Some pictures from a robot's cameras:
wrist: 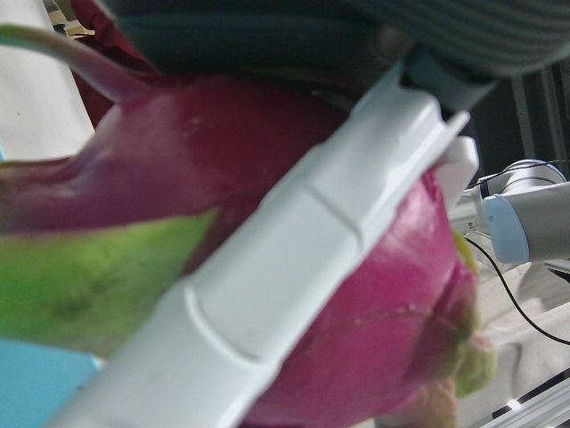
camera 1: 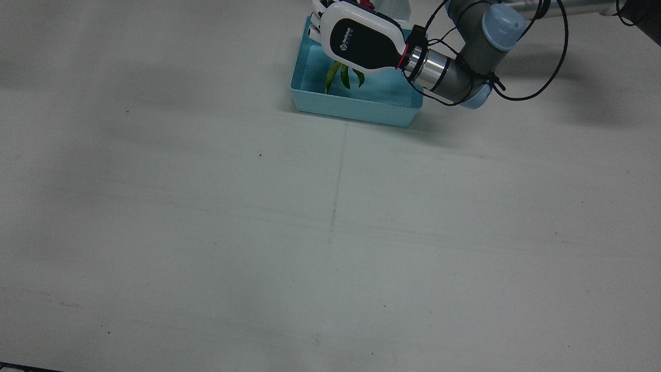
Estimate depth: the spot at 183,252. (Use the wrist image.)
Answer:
~8.3cm
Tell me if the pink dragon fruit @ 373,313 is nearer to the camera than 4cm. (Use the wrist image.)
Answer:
no
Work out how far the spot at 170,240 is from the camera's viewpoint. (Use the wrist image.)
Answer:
~8.3cm
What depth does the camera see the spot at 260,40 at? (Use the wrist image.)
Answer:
~9.0cm
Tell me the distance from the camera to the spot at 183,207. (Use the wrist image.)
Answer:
~8.7cm
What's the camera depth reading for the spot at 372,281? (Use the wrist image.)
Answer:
~9.0cm
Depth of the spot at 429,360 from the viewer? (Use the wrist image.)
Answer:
~10.3cm
